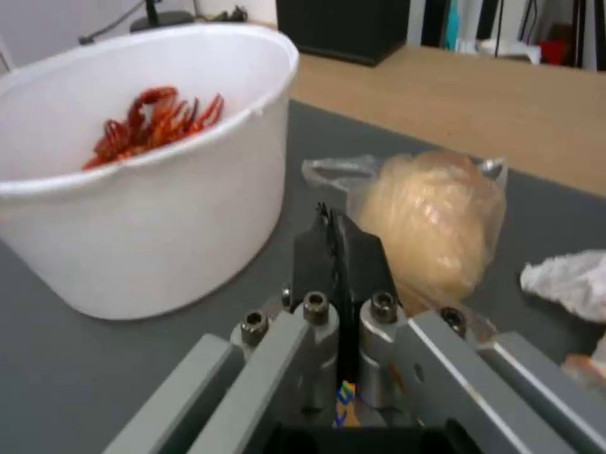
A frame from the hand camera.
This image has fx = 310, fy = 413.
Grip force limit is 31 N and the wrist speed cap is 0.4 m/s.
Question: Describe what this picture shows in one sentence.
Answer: A robot gripper reaches over a dark grey surface with a white tub holding red crayfish-like items, a clear plastic bag with pale contents and some crumpled white material.

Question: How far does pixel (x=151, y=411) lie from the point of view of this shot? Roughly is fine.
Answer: 0.06 meters

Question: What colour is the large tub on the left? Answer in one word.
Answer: White

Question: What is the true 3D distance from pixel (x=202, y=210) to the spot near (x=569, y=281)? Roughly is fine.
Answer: 0.21 meters

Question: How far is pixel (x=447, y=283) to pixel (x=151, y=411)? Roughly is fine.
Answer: 0.15 meters

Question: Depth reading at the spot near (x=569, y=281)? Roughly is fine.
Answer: 0.17 meters

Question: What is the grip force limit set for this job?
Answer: 31 N

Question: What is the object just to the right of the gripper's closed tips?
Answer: It is a clear plastic bag with something pale and yellowish inside.

